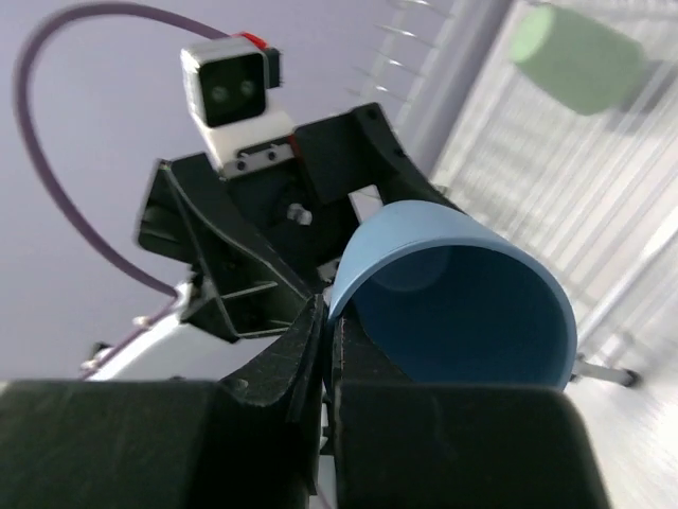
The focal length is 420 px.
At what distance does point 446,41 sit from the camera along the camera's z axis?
0.697 meters

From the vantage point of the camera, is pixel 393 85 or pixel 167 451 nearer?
pixel 167 451

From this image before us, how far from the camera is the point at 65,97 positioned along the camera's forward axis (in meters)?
0.595

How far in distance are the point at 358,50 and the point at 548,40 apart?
0.378 m

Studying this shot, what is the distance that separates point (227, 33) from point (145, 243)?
447 mm

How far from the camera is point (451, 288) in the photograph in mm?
191

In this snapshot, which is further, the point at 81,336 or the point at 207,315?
the point at 81,336

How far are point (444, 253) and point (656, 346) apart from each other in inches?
11.31

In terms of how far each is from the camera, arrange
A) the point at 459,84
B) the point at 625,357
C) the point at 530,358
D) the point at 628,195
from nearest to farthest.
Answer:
the point at 530,358, the point at 625,357, the point at 628,195, the point at 459,84

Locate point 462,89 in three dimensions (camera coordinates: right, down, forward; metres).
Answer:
(0.202, -0.285, 0.726)

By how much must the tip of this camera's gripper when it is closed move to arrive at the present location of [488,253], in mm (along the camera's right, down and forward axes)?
(63, -18, 19)

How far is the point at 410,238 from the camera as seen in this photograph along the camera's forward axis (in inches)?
4.80

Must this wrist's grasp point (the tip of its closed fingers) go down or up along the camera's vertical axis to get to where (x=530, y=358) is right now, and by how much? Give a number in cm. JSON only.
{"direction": "down", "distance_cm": 1.8}

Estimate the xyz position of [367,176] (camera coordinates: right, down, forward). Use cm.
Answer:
(1.3, -4.9, 26.8)

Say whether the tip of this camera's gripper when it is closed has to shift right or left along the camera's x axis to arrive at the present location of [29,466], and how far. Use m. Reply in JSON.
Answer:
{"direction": "left", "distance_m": 0.018}

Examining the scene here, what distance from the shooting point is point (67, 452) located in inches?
1.19

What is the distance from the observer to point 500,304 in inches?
6.35

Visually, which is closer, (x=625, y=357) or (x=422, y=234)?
(x=422, y=234)

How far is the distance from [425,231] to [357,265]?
0.90 inches

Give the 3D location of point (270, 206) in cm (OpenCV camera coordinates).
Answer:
(-4.7, -2.8, 25.5)

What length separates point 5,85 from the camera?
1.879 feet

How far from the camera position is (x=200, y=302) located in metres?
0.350

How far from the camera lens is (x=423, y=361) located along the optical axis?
0.171 meters

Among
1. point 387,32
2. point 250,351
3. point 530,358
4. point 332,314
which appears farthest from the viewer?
point 250,351

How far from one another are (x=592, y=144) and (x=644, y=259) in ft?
0.499

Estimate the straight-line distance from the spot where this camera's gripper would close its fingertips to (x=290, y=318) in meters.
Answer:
0.056

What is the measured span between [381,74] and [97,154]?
18.58 inches
